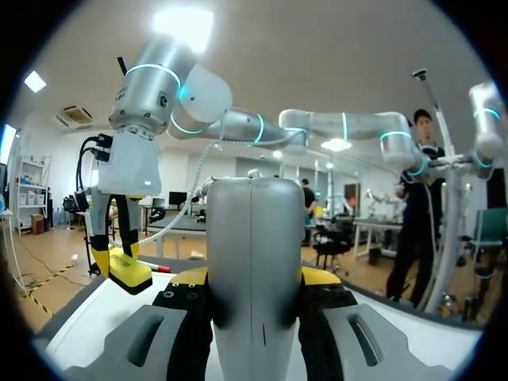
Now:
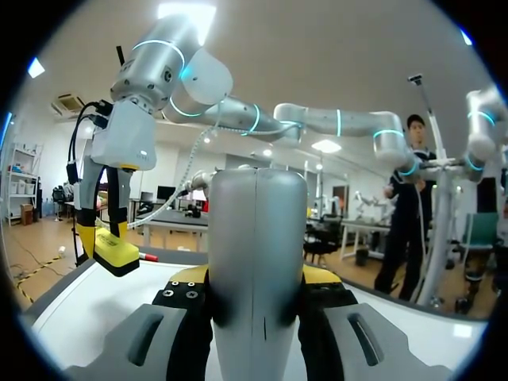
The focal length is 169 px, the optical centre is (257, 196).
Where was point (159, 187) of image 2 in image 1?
[171, 193]
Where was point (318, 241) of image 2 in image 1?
[331, 241]
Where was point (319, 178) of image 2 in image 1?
[330, 177]
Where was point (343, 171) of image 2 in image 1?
[353, 169]
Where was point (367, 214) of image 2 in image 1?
[379, 212]
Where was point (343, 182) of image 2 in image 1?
[354, 180]
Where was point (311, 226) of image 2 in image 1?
[323, 227]
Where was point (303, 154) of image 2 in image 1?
[313, 154]
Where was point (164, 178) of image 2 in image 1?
[176, 183]
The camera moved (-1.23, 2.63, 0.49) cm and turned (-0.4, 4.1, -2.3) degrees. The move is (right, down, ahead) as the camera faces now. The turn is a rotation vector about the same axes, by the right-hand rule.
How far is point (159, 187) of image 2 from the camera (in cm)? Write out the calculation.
Same point in image 1: (171, 193)
Lens distortion: too large to triangulate
Depth ~ 387.6 cm
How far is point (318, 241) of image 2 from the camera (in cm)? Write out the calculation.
Same point in image 1: (331, 241)
Lens distortion: too large to triangulate
Depth ~ 225.3 cm
